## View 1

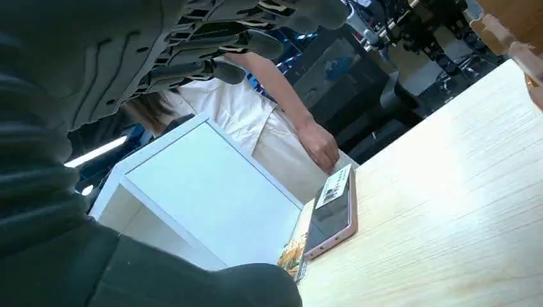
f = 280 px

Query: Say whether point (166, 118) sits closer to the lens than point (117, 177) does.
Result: No
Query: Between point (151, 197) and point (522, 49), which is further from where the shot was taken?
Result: It would be point (151, 197).
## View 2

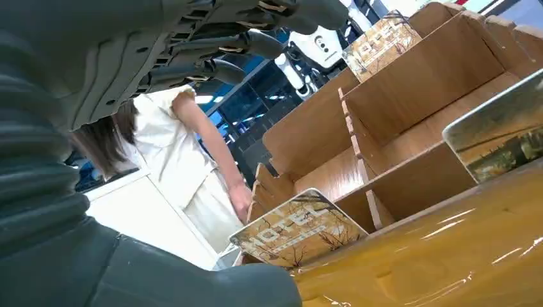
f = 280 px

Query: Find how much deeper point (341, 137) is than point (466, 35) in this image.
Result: Roughly 7.5 cm farther from the camera.
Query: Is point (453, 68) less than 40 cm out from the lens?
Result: Yes
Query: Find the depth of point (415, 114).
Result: That's 19.5 cm.
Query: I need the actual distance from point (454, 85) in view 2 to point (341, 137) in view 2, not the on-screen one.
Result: Estimated: 9.0 cm.
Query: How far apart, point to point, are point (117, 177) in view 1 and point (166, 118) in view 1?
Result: That's roughly 44.7 cm.
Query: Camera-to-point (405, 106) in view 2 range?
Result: Looks like 19.4 cm.
